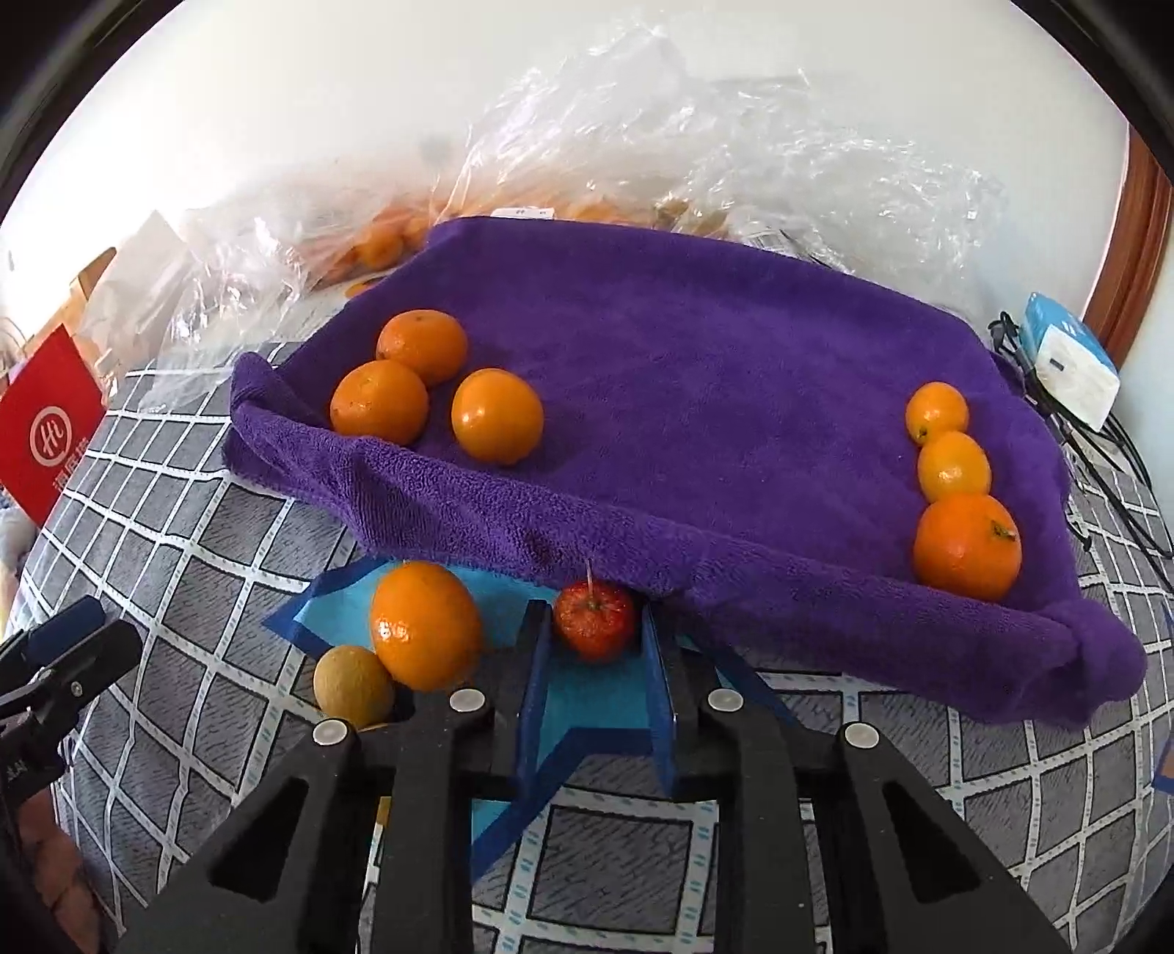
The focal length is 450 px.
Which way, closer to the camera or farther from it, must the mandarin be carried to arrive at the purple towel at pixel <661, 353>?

farther

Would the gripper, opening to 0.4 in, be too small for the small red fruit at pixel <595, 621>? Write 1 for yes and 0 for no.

1

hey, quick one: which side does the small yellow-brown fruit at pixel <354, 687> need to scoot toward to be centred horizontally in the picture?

right

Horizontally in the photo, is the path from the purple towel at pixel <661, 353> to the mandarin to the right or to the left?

left

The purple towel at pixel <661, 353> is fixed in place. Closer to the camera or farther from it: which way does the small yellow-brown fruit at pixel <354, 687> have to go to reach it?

farther

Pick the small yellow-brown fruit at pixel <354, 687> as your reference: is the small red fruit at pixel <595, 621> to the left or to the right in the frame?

right

